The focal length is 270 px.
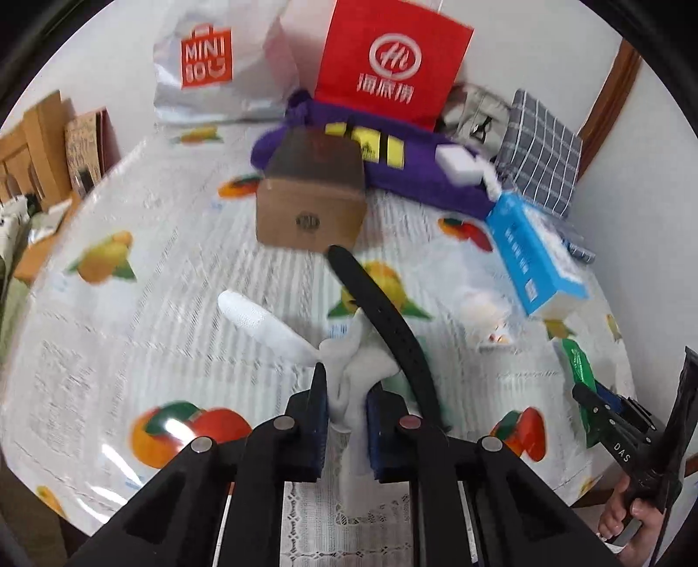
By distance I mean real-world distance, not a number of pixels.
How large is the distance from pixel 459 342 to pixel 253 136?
0.370m

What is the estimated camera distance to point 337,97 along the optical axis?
360 millimetres

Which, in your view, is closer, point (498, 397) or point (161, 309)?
point (161, 309)

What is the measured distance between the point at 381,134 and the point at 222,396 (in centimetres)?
34.4

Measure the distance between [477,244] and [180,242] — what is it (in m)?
0.319

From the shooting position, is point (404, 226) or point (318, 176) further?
point (404, 226)

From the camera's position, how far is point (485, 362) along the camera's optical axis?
20.2 centimetres

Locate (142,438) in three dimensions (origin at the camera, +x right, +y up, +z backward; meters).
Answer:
(-0.124, -0.083, -0.113)

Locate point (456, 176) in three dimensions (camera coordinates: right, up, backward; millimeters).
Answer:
(167, 190, -345)

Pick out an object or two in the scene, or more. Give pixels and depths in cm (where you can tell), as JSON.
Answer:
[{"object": "bunched white glove-like cloth", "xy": [262, 323], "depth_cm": 12.6}, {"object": "fruit-print tablecloth", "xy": [153, 271], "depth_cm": 17.5}, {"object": "cardboard box", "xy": [310, 205], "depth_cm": 18.2}, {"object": "black watch strap", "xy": [384, 314]}]

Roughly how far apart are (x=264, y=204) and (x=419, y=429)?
17.2 cm

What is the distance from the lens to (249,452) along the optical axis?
5.9 cm

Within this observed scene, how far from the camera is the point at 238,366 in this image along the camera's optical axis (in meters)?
0.157

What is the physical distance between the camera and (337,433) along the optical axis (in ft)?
0.487

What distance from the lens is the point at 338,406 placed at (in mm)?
102

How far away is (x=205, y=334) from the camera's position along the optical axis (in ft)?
0.529

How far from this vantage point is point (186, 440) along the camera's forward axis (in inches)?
4.83

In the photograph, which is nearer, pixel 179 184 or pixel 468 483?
pixel 468 483
